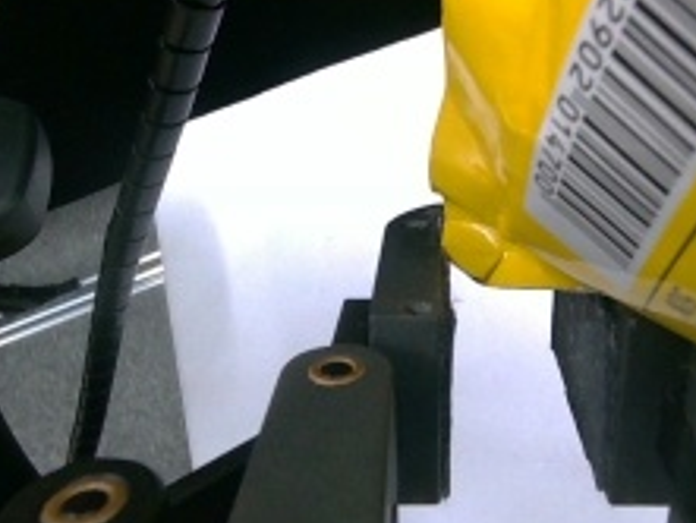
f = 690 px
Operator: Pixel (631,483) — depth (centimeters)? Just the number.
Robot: 8.4
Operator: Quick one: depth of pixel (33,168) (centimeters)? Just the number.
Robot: 25.4
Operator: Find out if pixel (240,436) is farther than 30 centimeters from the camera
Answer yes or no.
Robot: no
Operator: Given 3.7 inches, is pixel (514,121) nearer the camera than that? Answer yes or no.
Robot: yes
